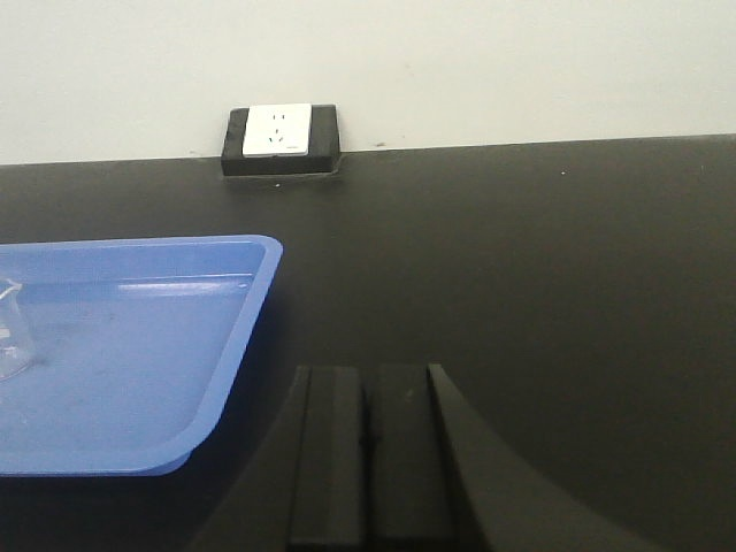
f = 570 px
Of the blue tray seen at (128, 346) and pixel (626, 237), which has the smaller depth? blue tray seen at (128, 346)
From the viewpoint of this shot, is pixel (206, 55) under 300 mm away? Write 1 for yes and 0 for no. 0
From the camera, how far is pixel (675, 158)? Measure in millimeters. Leave out the unit. 694
